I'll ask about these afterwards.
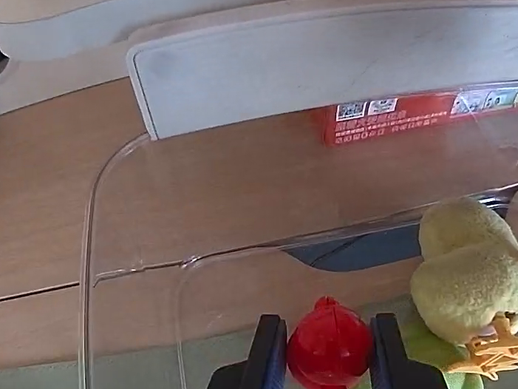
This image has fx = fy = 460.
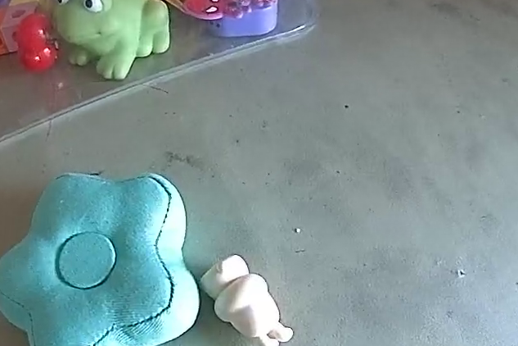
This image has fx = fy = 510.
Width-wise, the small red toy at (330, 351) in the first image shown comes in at 2.0 cm.
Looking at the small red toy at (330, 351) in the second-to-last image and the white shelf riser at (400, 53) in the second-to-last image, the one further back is the white shelf riser.
